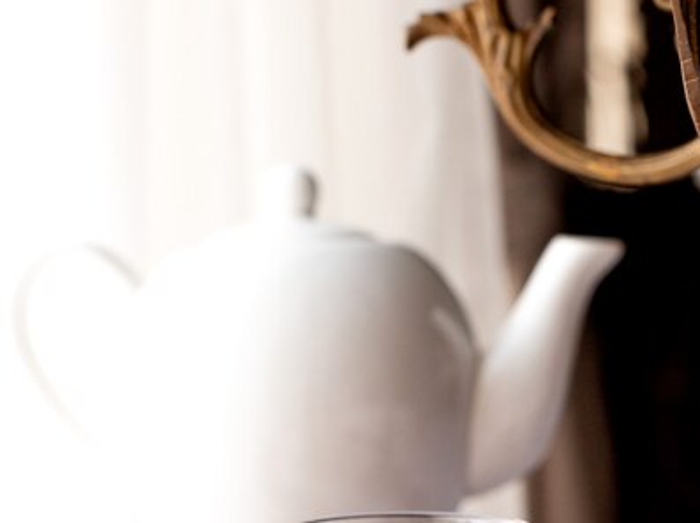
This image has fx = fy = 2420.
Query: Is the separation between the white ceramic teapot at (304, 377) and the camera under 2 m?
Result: yes
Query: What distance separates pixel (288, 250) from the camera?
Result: 0.942 m.
